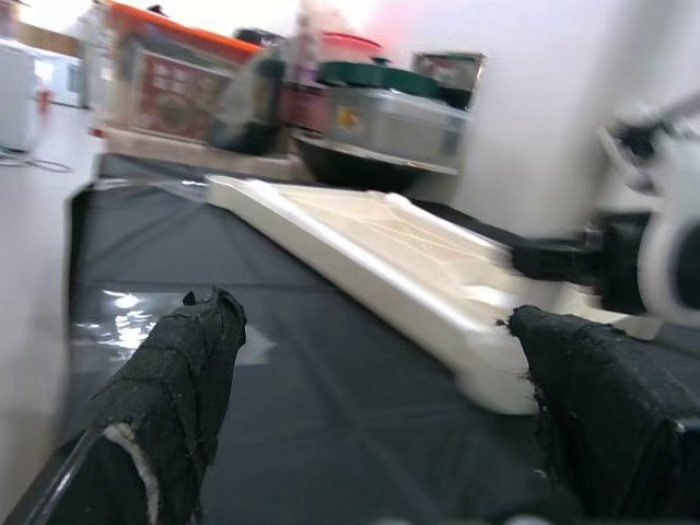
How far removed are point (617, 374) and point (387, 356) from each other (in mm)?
286

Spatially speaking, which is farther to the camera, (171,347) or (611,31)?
(611,31)

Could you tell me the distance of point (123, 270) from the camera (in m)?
0.37

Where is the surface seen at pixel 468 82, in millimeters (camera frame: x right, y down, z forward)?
(272, -412, 1036)

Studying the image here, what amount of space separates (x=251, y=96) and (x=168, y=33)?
228 mm

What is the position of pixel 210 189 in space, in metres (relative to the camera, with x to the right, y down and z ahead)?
(-0.199, -0.096, 0.619)

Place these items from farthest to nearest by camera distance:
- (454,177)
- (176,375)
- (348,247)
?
(454,177) → (348,247) → (176,375)

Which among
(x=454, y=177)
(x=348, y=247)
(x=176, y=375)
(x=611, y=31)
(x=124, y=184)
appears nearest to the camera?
(x=176, y=375)

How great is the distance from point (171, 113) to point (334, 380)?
97.8cm

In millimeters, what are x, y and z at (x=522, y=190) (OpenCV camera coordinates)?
(360, -143, 936)

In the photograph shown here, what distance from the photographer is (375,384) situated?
30.6 cm

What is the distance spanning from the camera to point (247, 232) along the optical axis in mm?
545

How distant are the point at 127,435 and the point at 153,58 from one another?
3.783 feet

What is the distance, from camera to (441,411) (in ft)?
0.96

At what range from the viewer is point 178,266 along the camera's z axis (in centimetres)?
40.8

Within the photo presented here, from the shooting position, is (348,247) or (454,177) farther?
(454,177)

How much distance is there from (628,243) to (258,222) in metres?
0.42

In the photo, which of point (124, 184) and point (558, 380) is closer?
point (558, 380)

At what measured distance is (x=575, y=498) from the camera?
2.98 inches

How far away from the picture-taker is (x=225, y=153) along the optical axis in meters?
1.13

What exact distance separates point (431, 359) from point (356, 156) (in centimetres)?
66.3

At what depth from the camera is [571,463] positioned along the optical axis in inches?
3.08

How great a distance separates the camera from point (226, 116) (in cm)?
111.6
